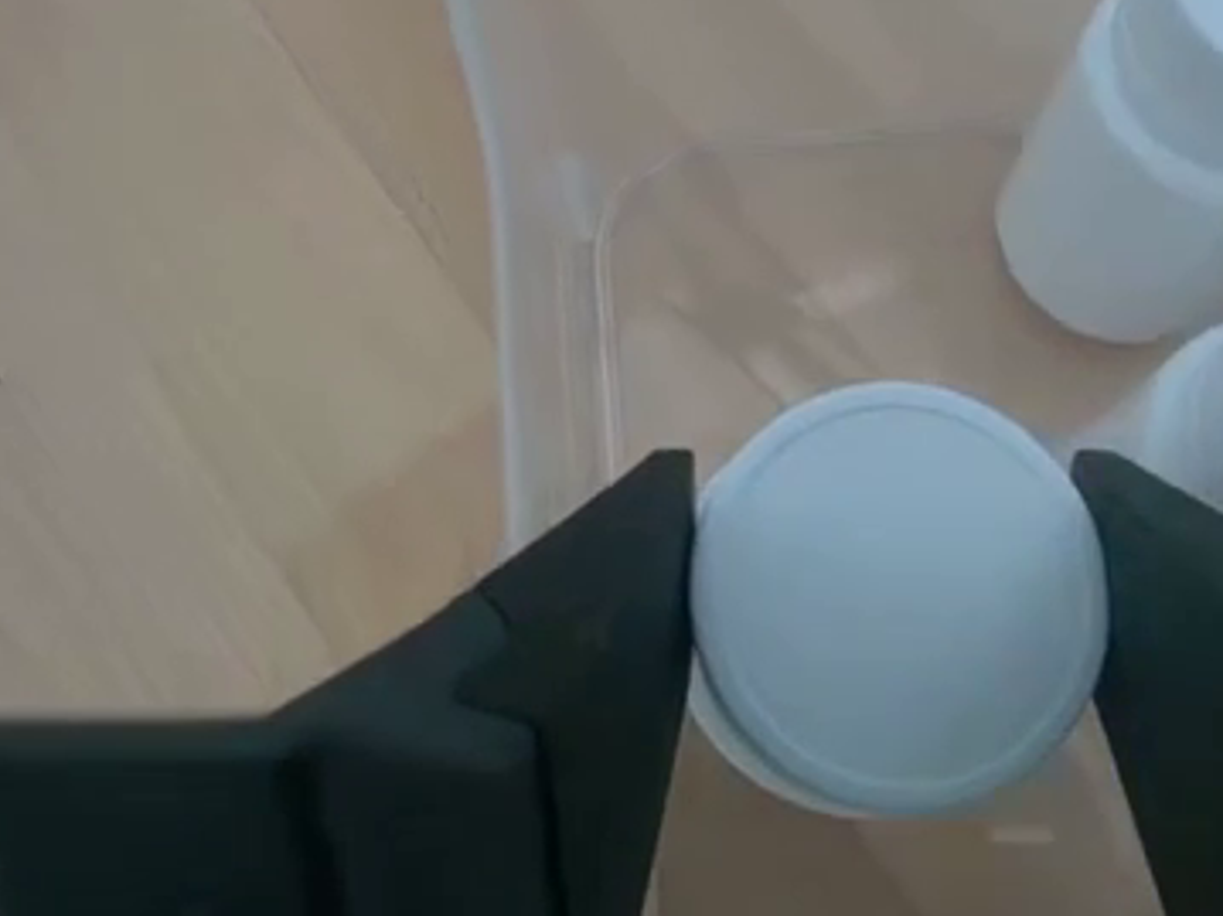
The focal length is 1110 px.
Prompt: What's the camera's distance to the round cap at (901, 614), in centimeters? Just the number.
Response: 9.1

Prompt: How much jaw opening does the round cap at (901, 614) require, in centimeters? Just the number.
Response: 3.5

